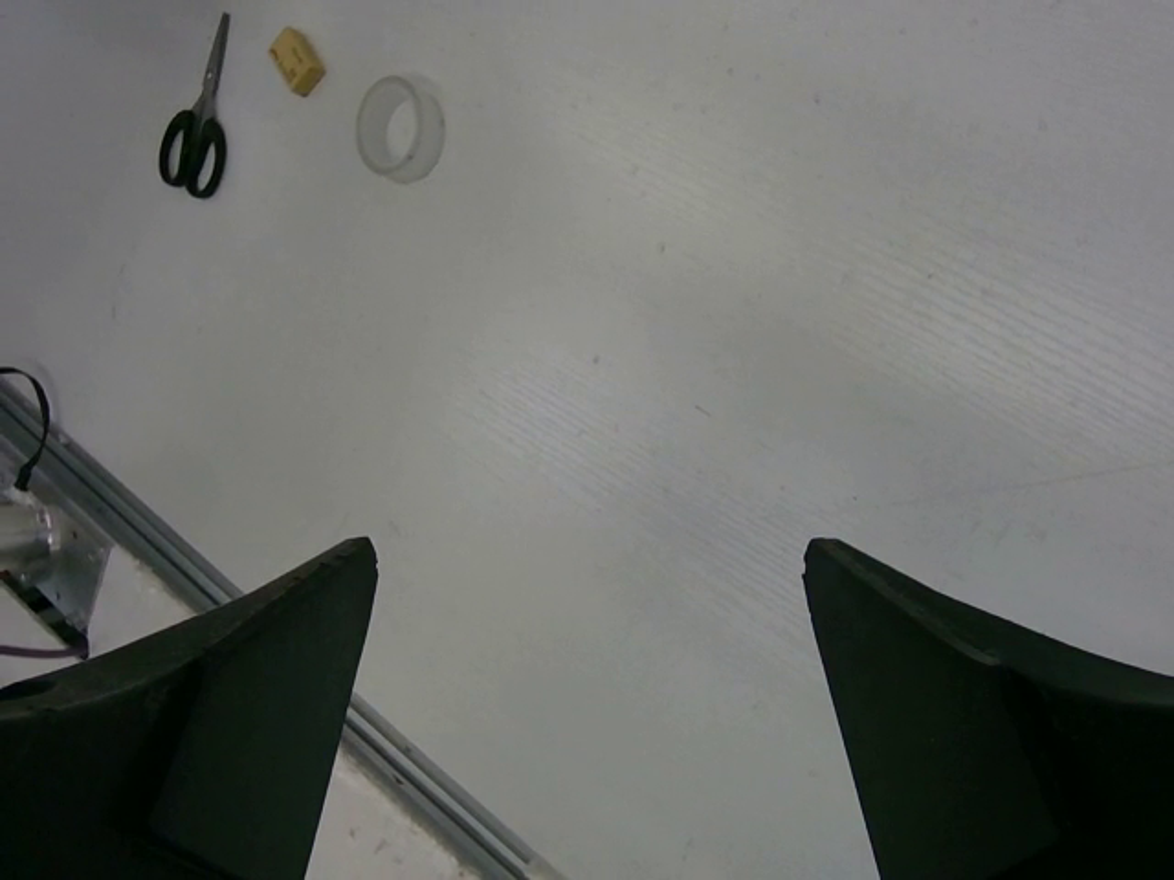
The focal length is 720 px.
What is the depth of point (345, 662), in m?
0.133
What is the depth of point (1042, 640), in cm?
8.8
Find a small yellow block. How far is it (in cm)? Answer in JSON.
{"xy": [290, 50], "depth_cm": 42.6}
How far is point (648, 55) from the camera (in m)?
0.347
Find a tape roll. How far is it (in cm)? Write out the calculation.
Location: (389, 92)
Opposite edges: (378, 173), (420, 90)
Size in the image = sqrt((420 - 378)^2 + (173 - 90)^2) = 93 px
Real size: about 5.1 cm
Distance = focal length * real size / size in the image = 720 * 5.1 / 93 = 39.5 cm
